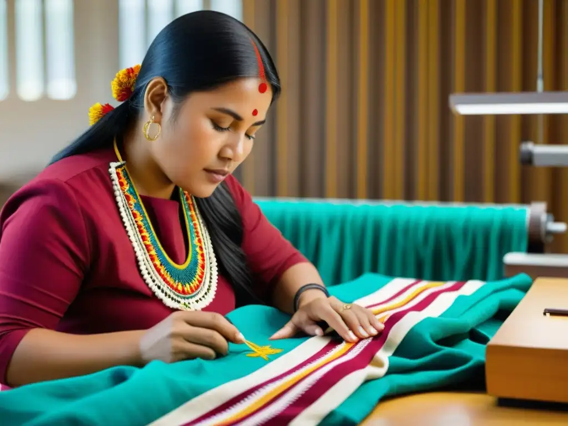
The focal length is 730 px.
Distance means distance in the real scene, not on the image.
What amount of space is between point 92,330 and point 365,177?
7.41ft

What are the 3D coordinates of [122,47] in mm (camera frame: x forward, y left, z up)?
(3689, 820, 840)

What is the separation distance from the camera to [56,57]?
12.6ft

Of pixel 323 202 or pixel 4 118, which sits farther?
pixel 4 118

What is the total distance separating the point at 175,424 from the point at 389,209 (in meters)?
1.76

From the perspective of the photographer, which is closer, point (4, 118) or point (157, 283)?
point (157, 283)

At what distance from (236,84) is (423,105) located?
7.01 ft

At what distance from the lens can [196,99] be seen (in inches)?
47.5

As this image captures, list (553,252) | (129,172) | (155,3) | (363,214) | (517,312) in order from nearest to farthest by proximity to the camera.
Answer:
(517,312) < (129,172) < (363,214) < (553,252) < (155,3)

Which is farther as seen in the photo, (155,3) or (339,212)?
(155,3)

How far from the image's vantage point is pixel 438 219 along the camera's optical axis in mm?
2361

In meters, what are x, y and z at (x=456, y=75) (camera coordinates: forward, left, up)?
(3.15, -0.75, 0.59)

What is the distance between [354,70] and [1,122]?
1943 mm

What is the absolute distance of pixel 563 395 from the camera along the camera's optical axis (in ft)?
2.72

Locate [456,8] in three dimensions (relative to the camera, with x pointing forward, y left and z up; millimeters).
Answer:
(3135, -745, 883)

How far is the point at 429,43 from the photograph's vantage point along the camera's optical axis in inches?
126

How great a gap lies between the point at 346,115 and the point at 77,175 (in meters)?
2.27

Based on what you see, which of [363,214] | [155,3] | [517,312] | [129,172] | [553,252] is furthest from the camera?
[155,3]

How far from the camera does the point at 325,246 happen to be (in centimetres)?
245

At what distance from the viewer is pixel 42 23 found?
3.82 meters

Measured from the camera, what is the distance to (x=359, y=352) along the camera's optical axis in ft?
3.28

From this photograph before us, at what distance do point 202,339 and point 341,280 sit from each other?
1.51 meters

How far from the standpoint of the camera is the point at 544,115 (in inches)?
121
